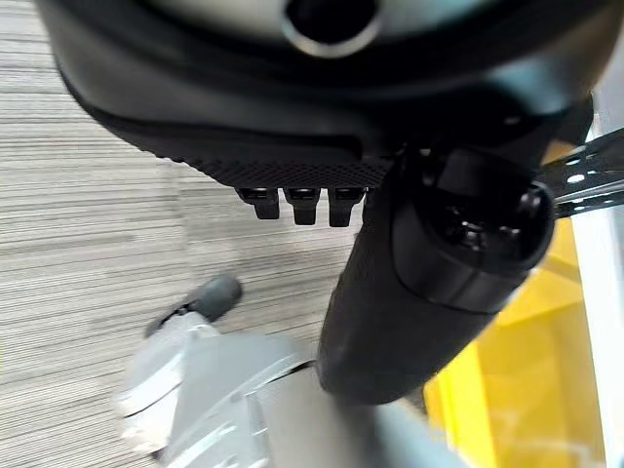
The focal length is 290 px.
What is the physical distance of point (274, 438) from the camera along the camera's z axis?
125 millimetres

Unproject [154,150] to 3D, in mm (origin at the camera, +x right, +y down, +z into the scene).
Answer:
(-39, -22, 68)

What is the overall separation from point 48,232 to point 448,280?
0.664 m

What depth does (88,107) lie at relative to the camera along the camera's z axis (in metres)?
0.058

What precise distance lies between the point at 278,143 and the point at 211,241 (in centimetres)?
56.9

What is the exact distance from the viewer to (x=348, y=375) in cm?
10.5

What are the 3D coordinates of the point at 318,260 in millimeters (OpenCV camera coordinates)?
(-17, 35, 678)

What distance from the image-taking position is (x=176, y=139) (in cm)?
6.1

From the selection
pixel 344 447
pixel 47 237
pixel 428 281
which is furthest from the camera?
pixel 47 237

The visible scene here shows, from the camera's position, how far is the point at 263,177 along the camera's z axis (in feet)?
0.282

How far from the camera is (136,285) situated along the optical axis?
54.5 centimetres

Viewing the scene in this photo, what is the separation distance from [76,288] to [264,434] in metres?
0.561

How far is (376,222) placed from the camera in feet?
0.229

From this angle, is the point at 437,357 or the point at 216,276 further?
the point at 216,276

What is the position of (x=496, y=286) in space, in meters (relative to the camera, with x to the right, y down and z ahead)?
(0.035, 0.008, 0.061)

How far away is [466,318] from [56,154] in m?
0.682

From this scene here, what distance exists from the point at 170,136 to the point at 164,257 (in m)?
0.572

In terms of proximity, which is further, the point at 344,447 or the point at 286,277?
the point at 286,277

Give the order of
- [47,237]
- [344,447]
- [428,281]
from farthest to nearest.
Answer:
[47,237]
[344,447]
[428,281]

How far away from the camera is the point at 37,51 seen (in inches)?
19.57

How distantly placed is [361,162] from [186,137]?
0.037 m

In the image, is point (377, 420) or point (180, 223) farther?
point (180, 223)

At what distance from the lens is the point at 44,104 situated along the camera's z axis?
50.0 cm
